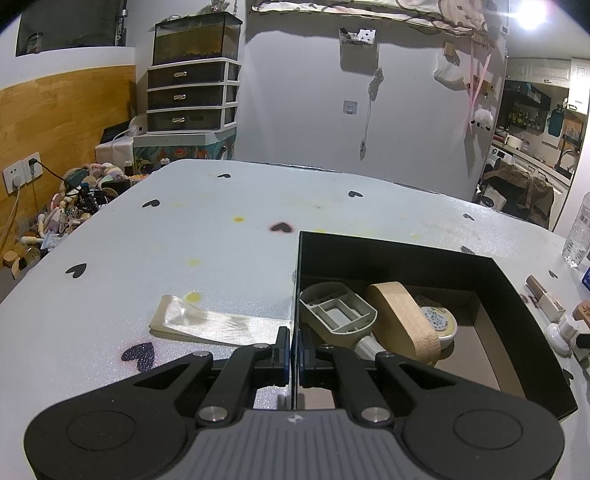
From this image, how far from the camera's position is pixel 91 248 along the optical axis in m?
0.28

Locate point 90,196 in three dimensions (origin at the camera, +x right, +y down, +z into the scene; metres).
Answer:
(-0.575, -0.207, 0.610)

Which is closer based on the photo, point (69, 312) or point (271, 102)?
point (69, 312)

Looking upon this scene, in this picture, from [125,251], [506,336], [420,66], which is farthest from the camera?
[420,66]

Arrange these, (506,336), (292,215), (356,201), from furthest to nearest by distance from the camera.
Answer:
(356,201), (292,215), (506,336)

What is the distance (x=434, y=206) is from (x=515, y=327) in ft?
1.23

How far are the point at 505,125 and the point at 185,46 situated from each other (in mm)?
3359

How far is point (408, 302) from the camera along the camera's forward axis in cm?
19.9

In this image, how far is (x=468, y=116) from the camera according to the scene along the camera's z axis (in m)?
0.84

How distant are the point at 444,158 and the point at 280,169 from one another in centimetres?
84.4

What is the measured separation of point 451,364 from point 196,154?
3.020 feet

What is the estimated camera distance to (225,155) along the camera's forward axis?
1.01m

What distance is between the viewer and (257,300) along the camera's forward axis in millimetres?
242

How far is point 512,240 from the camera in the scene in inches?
16.72

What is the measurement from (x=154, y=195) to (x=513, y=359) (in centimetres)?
51.7

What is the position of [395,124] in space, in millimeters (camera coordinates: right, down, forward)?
(412, -580, 943)

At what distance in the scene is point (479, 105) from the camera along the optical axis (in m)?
0.78

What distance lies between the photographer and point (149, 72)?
0.72 meters

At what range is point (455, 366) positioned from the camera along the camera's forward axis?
194 mm

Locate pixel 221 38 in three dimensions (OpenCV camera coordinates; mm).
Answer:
(-242, -786, 669)

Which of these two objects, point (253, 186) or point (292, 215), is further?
point (253, 186)

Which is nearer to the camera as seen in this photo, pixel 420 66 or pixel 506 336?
pixel 506 336

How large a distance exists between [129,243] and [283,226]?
198mm
